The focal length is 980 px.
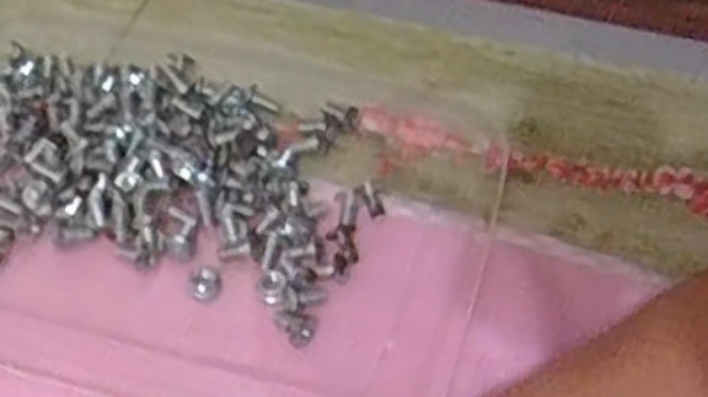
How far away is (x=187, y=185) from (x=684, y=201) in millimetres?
187

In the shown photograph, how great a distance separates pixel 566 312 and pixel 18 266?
19.0 cm

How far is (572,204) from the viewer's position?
1.206ft

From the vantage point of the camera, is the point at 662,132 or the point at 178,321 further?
the point at 662,132

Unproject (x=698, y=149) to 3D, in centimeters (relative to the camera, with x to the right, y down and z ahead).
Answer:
(13.6, -1.9, 38.9)

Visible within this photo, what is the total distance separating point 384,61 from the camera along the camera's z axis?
408 mm

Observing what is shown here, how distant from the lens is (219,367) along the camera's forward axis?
31.9 cm

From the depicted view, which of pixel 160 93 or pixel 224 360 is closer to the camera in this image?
pixel 224 360

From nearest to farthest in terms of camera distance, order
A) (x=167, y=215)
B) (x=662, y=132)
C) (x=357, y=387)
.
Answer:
(x=357, y=387)
(x=167, y=215)
(x=662, y=132)

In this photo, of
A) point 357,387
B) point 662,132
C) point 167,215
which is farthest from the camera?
point 662,132

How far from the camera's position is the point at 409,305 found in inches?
13.24

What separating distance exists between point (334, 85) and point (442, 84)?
4.5cm

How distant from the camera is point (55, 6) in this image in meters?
0.432

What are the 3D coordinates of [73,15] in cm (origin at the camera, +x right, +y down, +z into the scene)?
(-12.3, -8.1, 43.0)

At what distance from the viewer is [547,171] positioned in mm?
378

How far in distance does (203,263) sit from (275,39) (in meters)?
0.119

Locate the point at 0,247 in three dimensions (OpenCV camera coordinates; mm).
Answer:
(-123, 17, 343)

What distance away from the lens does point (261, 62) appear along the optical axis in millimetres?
403

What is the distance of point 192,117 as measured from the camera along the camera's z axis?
37.5 centimetres

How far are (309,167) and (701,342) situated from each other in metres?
0.150

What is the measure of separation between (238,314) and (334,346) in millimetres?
35

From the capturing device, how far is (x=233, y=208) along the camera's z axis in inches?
13.85

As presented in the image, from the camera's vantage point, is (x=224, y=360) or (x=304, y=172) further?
(x=304, y=172)
